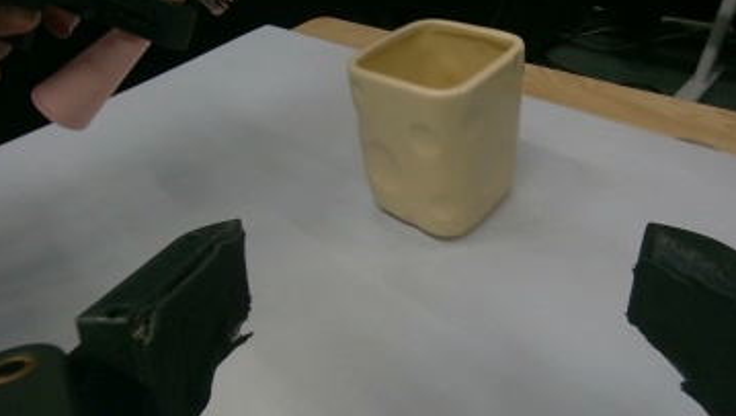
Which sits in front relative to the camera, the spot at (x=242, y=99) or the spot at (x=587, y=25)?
spot at (x=242, y=99)
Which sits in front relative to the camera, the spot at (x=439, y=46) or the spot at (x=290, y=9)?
spot at (x=439, y=46)
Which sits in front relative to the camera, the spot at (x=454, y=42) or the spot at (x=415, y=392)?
spot at (x=415, y=392)
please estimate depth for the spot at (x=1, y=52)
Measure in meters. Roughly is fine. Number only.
0.25
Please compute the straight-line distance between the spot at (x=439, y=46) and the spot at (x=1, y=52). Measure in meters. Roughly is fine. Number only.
0.25
